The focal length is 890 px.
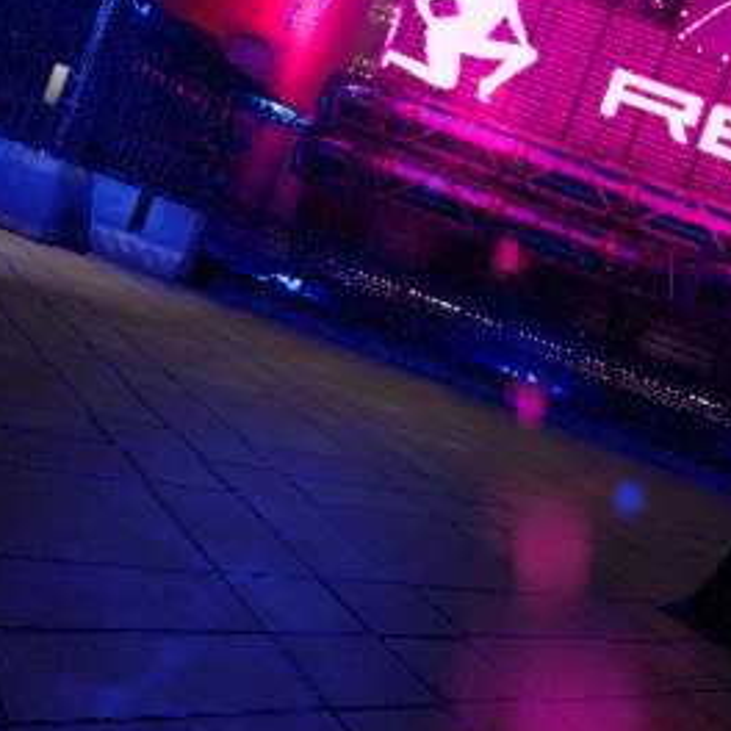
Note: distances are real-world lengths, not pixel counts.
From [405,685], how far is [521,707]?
44cm

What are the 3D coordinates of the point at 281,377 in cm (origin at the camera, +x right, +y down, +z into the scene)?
(-66, 8, 795)

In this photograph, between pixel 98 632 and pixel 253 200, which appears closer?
pixel 98 632

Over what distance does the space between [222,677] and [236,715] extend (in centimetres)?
19

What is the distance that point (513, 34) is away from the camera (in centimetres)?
3743

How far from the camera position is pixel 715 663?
419 centimetres

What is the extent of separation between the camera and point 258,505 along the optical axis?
14.2ft

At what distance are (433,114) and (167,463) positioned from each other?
3483cm

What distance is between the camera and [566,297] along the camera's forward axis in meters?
39.4

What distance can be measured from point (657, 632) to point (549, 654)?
1.04 m

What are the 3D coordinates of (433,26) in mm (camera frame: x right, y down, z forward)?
(3204, -15060, 38428)

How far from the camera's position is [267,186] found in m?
52.8

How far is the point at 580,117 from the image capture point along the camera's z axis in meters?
36.9

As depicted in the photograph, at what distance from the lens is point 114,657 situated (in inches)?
104

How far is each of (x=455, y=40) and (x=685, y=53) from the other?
32.9 ft

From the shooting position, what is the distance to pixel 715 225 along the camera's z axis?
34.6 m

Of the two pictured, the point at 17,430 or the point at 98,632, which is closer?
the point at 98,632

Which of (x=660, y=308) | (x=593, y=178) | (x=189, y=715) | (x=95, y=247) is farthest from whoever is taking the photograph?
(x=660, y=308)

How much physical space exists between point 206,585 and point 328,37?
5315 centimetres

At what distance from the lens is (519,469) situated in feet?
24.7

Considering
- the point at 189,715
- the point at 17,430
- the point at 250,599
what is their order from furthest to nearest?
1. the point at 17,430
2. the point at 250,599
3. the point at 189,715

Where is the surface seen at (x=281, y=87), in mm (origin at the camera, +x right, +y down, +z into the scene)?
(-4230, -15405, 49386)

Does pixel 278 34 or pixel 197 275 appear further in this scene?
pixel 278 34
